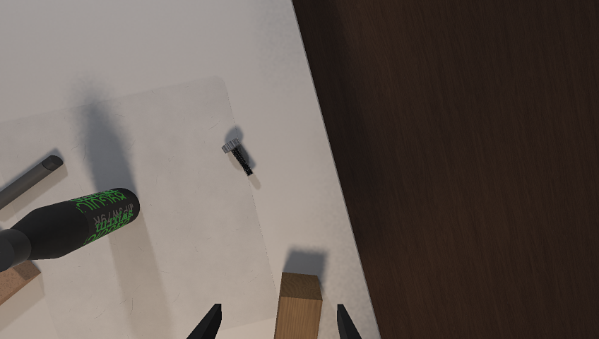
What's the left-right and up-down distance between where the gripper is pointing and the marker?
0.32 meters to the left, then 0.05 meters up
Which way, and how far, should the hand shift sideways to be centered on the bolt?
0.07 meters to the left
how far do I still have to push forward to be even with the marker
about 0.18 meters
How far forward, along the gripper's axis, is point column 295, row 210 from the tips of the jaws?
about 0.21 meters
